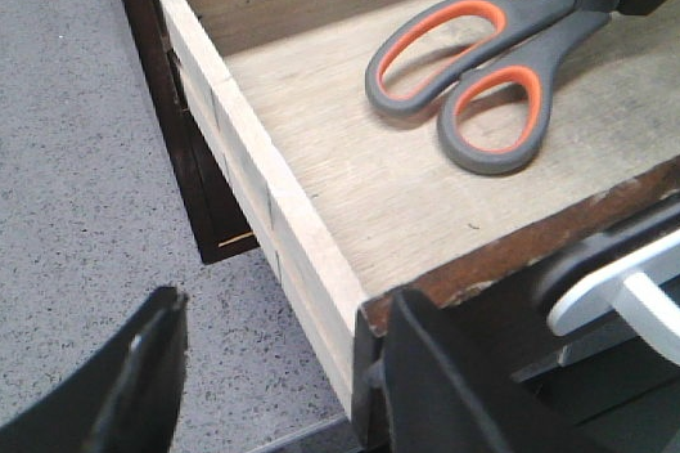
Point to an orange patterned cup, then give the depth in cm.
orange patterned cup not visible

Give me the depth of the white handle.
16.8 cm

Find the drawer and give the pixel.
324,113

